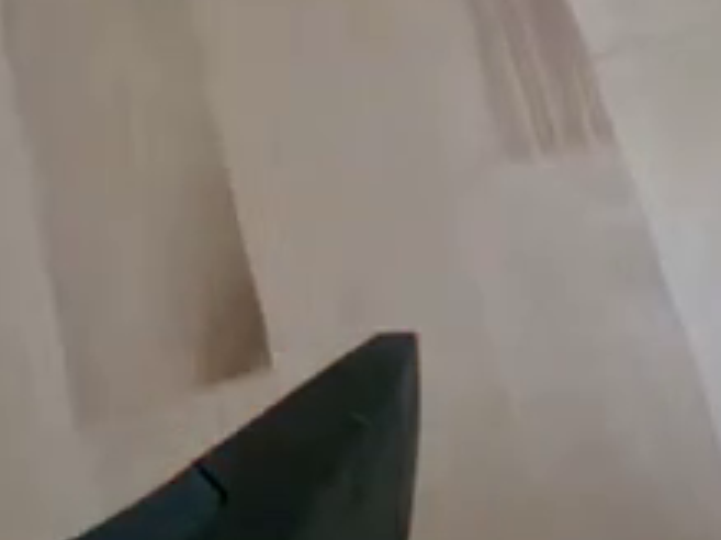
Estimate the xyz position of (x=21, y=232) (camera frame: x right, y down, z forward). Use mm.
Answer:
(-81, -10, 273)

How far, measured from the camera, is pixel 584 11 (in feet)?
0.871

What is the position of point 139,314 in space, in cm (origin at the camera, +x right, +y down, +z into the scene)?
(-5.1, 1.0, 26.6)

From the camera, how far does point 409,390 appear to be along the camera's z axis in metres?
0.105

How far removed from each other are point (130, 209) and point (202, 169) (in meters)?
0.020

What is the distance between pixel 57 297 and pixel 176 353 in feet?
0.106

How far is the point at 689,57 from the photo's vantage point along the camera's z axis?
26.0 centimetres

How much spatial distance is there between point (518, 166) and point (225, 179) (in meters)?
0.072

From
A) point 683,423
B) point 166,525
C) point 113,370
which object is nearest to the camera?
point 166,525

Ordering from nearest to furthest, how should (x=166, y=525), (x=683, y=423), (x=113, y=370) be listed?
(x=166, y=525) → (x=683, y=423) → (x=113, y=370)

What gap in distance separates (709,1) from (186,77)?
0.442ft

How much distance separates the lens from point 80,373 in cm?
26.5

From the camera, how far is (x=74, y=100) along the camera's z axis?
27.8 centimetres

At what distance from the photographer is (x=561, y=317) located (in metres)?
0.252

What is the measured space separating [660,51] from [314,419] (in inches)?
8.01

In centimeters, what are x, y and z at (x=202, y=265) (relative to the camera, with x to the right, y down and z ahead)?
(-3.7, -0.2, 26.6)

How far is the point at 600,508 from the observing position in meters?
0.243

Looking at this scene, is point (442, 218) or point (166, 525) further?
point (442, 218)

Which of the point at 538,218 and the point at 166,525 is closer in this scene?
the point at 166,525

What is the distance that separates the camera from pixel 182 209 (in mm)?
269

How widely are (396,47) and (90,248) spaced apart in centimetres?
8.9

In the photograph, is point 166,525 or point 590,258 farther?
point 590,258

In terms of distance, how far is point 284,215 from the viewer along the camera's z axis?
266mm
